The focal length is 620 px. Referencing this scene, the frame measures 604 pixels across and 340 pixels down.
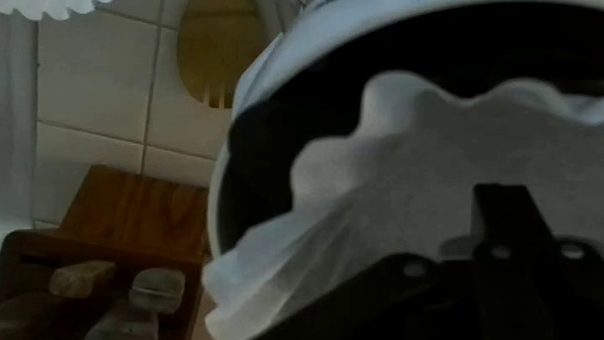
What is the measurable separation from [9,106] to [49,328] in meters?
0.249

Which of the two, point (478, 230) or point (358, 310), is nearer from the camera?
point (358, 310)

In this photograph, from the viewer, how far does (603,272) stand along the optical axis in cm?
11.4

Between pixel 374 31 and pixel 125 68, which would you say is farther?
pixel 125 68

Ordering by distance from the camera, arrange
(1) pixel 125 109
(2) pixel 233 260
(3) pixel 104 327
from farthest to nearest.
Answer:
(1) pixel 125 109 → (3) pixel 104 327 → (2) pixel 233 260

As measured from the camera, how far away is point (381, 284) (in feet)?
0.379

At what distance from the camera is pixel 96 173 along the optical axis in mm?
546

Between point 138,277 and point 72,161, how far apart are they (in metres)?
0.276

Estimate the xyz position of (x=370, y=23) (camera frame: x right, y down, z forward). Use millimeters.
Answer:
(15, -31, 130)

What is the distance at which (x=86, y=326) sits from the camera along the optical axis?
1.194 feet

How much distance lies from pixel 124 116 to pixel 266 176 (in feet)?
1.313

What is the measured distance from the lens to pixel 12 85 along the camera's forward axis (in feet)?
1.702

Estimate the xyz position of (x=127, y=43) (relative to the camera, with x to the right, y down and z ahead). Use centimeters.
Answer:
(-12.8, -9.5, 48.4)

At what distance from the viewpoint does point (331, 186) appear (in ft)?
0.497

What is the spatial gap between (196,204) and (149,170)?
5.5 cm

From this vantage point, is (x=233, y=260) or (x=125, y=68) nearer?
(x=233, y=260)

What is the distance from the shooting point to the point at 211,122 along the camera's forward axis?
52.6 cm

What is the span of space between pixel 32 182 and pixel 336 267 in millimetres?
473

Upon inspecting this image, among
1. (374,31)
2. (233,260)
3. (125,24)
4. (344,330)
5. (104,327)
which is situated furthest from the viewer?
(125,24)

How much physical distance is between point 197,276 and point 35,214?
260 mm

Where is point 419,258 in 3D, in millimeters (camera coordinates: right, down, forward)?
(23, 18, 122)

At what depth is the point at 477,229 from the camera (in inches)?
5.84

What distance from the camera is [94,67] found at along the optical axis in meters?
0.501
